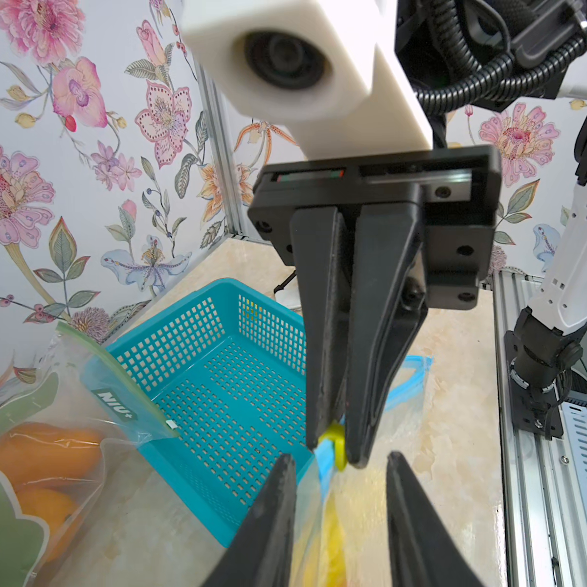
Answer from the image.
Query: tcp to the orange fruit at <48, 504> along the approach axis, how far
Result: About 14.3 cm.
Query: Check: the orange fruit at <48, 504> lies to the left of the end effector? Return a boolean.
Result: True
